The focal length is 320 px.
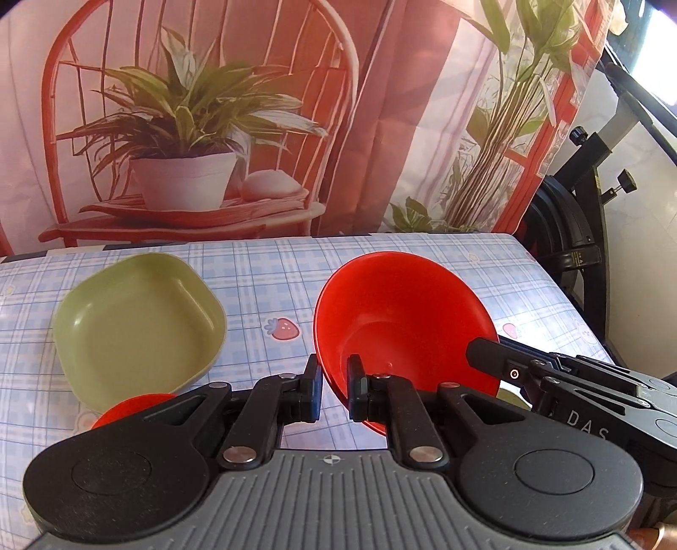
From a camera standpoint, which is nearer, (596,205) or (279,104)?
(279,104)

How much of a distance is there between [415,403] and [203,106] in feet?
1.228

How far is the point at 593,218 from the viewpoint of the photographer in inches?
21.98

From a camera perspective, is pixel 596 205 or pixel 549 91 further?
pixel 596 205

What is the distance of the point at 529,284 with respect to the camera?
0.420 metres

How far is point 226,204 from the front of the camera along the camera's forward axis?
0.421 metres

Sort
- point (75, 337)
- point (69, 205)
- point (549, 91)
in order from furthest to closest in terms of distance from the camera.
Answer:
1. point (549, 91)
2. point (69, 205)
3. point (75, 337)

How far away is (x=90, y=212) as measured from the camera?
346mm

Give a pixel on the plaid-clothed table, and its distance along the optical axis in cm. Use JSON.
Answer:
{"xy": [262, 275], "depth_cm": 32.7}

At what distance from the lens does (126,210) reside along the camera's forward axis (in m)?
0.369

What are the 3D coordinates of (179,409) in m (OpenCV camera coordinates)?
(-0.043, 0.034, 0.076)

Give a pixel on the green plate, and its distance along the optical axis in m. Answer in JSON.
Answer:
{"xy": [140, 325], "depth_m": 0.249}

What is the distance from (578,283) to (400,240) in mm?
588

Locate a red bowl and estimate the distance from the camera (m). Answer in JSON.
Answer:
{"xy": [402, 321], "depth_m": 0.206}

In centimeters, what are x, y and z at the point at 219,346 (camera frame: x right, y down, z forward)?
(-8.5, 4.6, 22.7)

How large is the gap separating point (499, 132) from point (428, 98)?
0.172m

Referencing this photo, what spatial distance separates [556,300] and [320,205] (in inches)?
16.38

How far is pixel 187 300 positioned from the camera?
10.49 inches

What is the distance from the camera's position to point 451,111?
413mm

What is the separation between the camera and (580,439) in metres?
0.051
